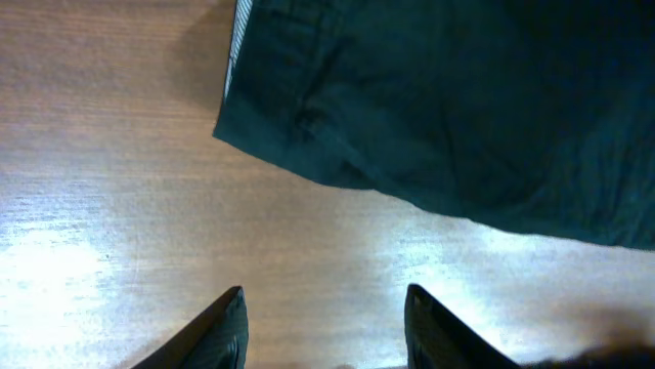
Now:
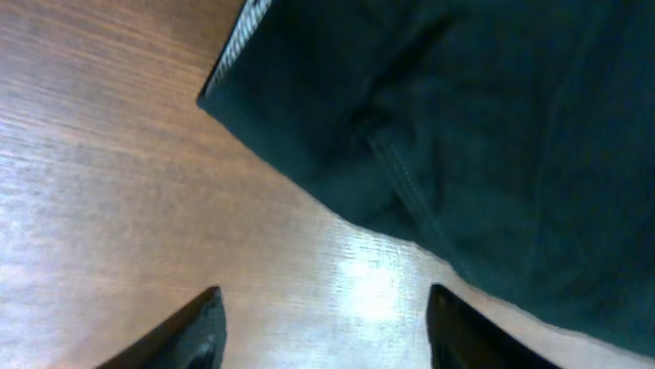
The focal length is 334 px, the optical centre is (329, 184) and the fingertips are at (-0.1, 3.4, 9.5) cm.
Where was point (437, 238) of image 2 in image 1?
[383, 180]
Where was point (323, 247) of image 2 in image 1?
[321, 210]
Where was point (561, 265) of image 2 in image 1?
[487, 181]
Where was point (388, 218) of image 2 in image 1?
[345, 176]
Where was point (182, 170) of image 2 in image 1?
[221, 181]
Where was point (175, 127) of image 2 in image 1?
[211, 157]
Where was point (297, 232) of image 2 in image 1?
[300, 204]
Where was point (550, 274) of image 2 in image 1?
[480, 189]
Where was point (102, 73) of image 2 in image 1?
[167, 137]
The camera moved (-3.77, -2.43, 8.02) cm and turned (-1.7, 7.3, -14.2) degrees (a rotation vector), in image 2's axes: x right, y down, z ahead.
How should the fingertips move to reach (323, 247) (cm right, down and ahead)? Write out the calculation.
Same point in image 1: (321, 210)
Lens distortion: small
With the camera's turn undone = (321, 210) rotated by (1.7, -7.3, 14.2) degrees = (274, 192)
Disparity in y = 192 − 247 = -55 px
Pixels from centre = 192 − 184 = 8 px
Depth = (focal length × move down − pixels from centre × move ahead) ÷ disparity = (334 × (-2.43) − 8 × 8.02) ÷ (-55) = (-811.62 − 64.16) ÷ (-55) = -875.78 ÷ (-55) = 15.9 cm
Right of the camera = (x − centre x) × depth ÷ focal length = (323 − 329) × 15.9 ÷ 334 = -0.3 cm
Down from the camera = (y − centre y) × depth ÷ focal length = (247 − 184) × 15.9 ÷ 334 = 3.0 cm
From the fingertips = (right, down, depth) − fingertips = (-0.3, 3.0, 15.9) − (-0.1, 3.4, 9.5) = (-0.2, -0.4, 6.4) cm
Between the fingers? no
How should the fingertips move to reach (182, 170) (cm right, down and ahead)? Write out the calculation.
Same point in image 1: (221, 181)
Lens distortion: small
With the camera's turn undone = (221, 181) rotated by (1.7, -7.3, 14.2) degrees = (177, 138)
Disparity in y = 138 − 170 = -32 px
Pixels from centre = 138 − 184 = -46 px
Depth = (focal length × move down − pixels from centre × move ahead) ÷ disparity = (334 × (-2.43) − (-46) × 8.02) ÷ (-32) = (-811.62 − (-368.92)) ÷ (-32) = -442.7 ÷ (-32) = 13.8 cm
Right of the camera = (x − centre x) × depth ÷ focal length = (182 − 329) × 13.8 ÷ 334 = -6.1 cm
Down from the camera = (y − centre y) × depth ÷ focal length = (170 − 184) × 13.8 ÷ 334 = -0.6 cm
From the fingertips = (right, down, depth) − fingertips = (-6.1, -0.6, 13.8) − (-0.1, 3.4, 9.5) = (-6.0, -4.0, 4.3) cm
Between the fingers? no
